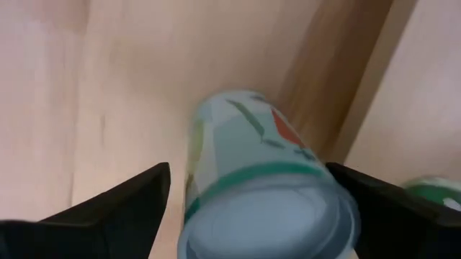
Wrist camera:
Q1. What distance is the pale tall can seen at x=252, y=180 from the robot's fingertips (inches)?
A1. 1.3

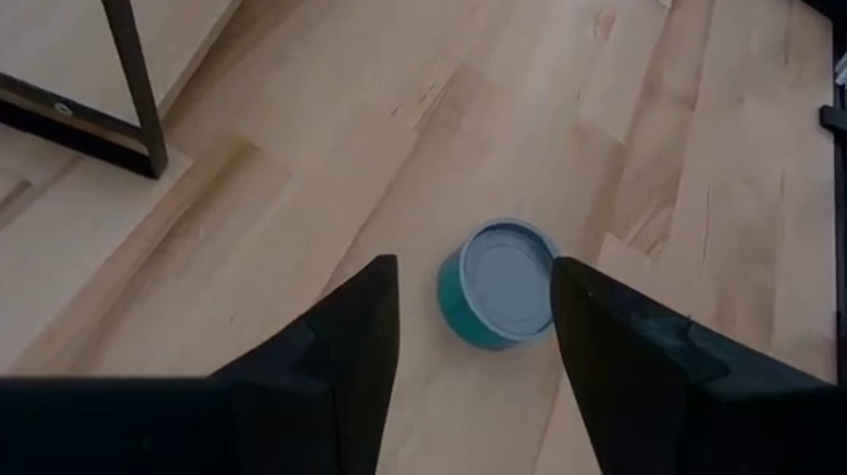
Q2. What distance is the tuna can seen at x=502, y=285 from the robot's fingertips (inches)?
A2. 6.7

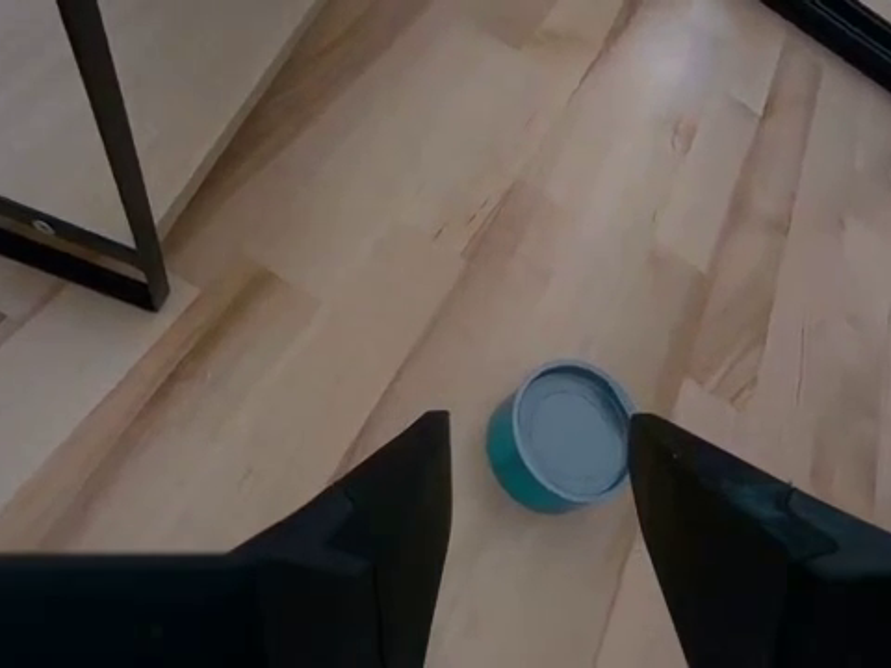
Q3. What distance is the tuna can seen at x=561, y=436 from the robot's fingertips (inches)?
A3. 6.6

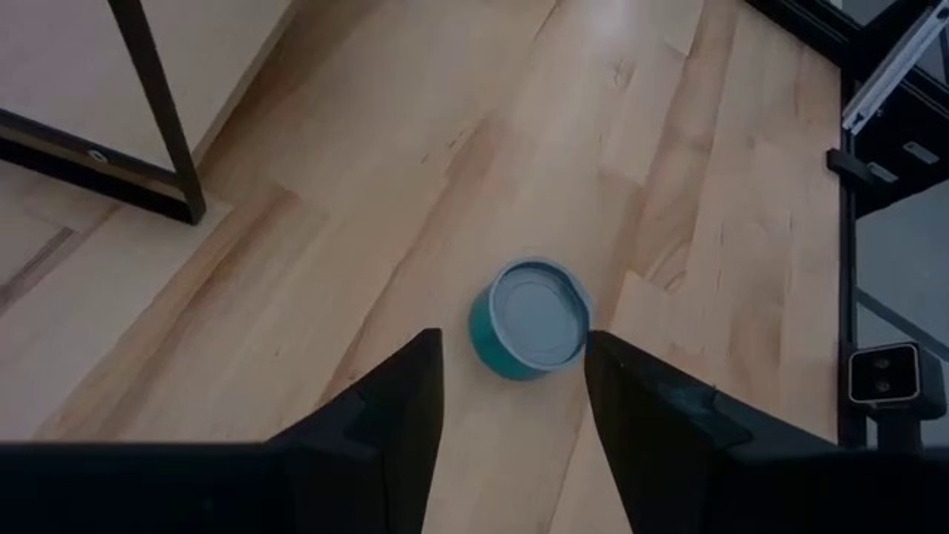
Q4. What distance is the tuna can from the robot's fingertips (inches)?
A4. 6.5

